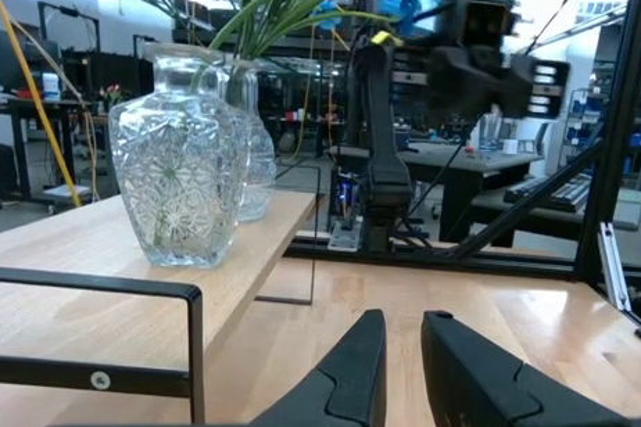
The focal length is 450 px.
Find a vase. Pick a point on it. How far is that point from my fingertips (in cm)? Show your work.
Where the fingertips would meet: pixel (400, 323), depth ~ 11.0 cm
Vase: pixel (178, 131), depth ~ 24.4 cm
Forward = object depth - fingertip depth = 24.4 - 11.0 = 13.4 cm
Right of the fingertips ~ -10.9 cm
Down from the fingertips ~ -8.1 cm
Total distance = sqrt(forward**2 + right**2 + down**2) = sqrt(13.4**2 + (-10.9)**2 + (-8.1)**2) = 19.1 cm
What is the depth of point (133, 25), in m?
4.285
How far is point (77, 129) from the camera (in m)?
4.334
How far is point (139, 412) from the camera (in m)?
0.370
